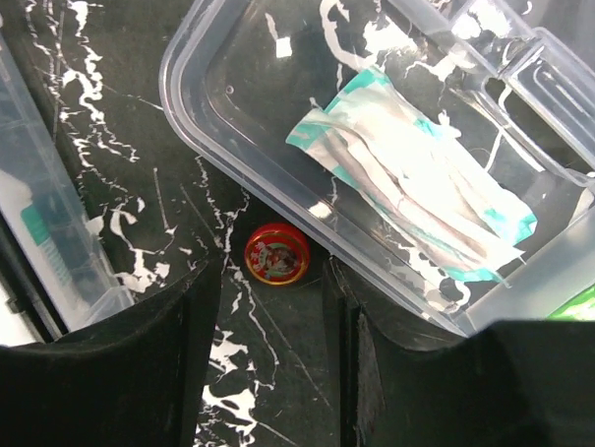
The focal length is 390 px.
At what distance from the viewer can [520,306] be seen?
16.2 cm

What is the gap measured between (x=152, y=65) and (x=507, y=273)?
0.518 feet

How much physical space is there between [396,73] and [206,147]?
0.073m

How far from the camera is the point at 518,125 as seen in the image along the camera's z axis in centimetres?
13.5

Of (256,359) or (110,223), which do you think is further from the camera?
(256,359)

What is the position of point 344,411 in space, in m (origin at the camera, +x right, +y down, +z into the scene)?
(0.013, 0.050, 0.103)

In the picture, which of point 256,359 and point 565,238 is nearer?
point 565,238

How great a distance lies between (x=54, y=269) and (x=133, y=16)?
0.098 metres

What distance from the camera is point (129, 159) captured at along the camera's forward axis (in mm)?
151

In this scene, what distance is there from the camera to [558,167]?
13.9cm

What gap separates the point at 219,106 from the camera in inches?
5.51

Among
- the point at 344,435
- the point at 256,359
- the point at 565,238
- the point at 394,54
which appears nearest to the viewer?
the point at 344,435

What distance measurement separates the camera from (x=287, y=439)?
20.5cm

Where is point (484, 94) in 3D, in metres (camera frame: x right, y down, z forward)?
(0.064, -0.044, 0.132)

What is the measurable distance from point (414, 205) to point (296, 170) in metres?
0.045

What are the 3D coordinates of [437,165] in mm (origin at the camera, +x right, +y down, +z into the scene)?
(48, -20, 134)

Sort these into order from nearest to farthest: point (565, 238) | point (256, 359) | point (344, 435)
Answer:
point (344, 435)
point (565, 238)
point (256, 359)

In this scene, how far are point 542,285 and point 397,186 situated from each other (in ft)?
0.259

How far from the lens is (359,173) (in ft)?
0.441

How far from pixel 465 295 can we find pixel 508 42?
3.79 inches

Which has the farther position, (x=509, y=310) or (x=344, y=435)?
(x=509, y=310)

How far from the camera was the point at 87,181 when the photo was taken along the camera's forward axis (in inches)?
6.13

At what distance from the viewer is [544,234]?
149 mm
